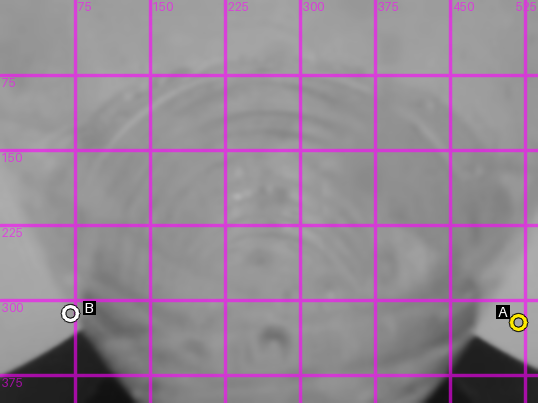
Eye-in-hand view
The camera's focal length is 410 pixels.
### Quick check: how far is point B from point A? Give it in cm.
28.9 cm

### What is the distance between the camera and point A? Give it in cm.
26.5 cm

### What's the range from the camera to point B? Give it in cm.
27.3 cm

